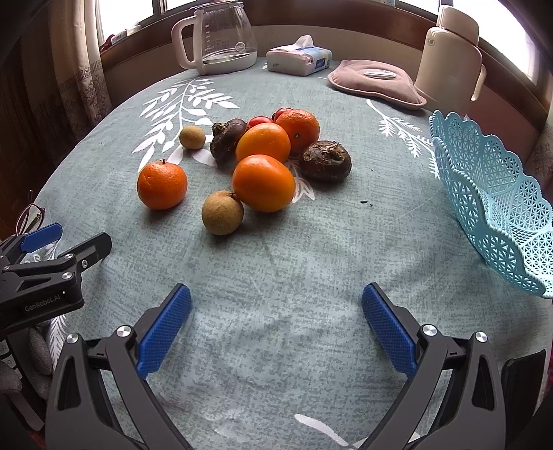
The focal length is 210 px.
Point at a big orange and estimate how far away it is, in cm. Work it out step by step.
Position in the image: (263, 183)
Edges: (237, 165), (290, 201)
Size in the image = sqrt((290 - 237)^2 + (201 - 165)^2) = 64 px
Real size ≈ 4.0 cm
Depth = focal length * real size / size in the image = 210 * 4.0 / 64 = 13.1 cm
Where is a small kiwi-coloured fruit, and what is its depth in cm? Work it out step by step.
Position in the image: (221, 210)
Edges: (222, 190), (222, 235)
Size in the image = 235 - 190 = 45 px
Real size ≈ 2.8 cm
Depth = focal length * real size / size in the image = 210 * 2.8 / 45 = 13.1 cm
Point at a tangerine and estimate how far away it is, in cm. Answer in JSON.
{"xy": [162, 185], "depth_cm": 13.1}
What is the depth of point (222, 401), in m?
0.077
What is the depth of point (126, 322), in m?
0.101
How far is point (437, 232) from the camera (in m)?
0.130
